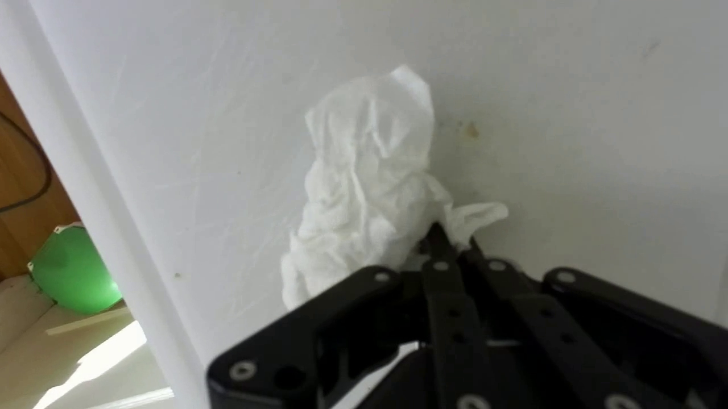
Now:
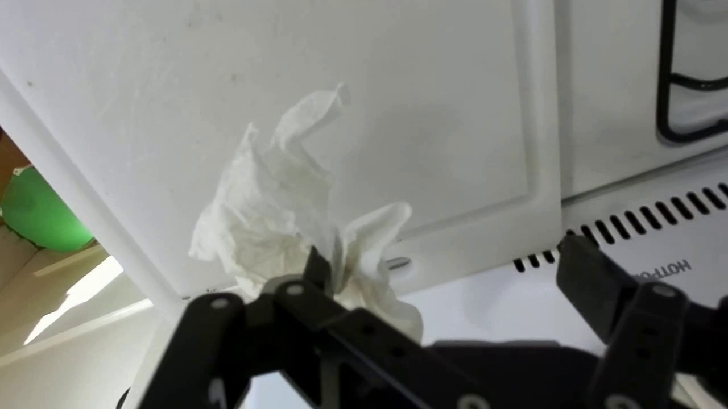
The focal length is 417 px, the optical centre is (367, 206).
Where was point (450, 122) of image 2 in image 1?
hidden
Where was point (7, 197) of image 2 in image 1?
[41, 253]
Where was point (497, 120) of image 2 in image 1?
hidden
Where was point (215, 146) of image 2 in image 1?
hidden
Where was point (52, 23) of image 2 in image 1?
[226, 222]
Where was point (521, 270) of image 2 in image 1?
out of view
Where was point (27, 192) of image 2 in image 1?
[63, 251]
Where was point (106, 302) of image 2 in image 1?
[120, 383]
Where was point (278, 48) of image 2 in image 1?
hidden
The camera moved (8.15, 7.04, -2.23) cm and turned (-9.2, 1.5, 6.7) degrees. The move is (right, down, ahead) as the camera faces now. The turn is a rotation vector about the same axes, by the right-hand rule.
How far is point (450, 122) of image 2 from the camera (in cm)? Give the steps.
Same point in image 1: hidden, so can't triangulate
Estimated depth: about 23.9 cm
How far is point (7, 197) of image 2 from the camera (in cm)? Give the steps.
Same point in image 1: (41, 253)
Lens distortion: small
Corrected for the turn = (41, 253) rotated by (9.2, -1.5, -6.7) degrees = (31, 225)
Shift in y = 225 - 197 = 28 px
Pixels from centre = 225 - 206 = 19 px
Depth = (focal length * move down - pixels from centre * move ahead) / shift = (417 * 7.04 - 19 * (-2.23)) / 28 = (2935.68 - (-42.37)) / 28 = 2978.05 / 28 = 106.4 cm
